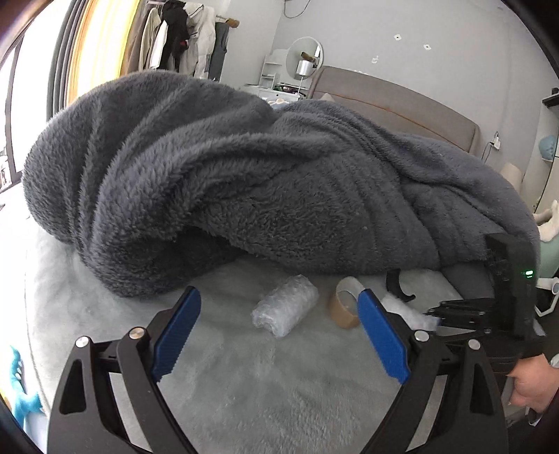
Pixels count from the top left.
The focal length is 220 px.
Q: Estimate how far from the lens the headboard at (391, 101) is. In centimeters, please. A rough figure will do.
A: 134 cm
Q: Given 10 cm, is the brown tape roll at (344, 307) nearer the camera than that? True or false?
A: false
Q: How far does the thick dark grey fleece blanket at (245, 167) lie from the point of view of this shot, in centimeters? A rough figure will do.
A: 13 cm
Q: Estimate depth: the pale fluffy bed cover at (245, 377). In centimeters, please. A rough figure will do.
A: 13 cm
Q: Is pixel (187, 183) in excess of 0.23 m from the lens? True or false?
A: false
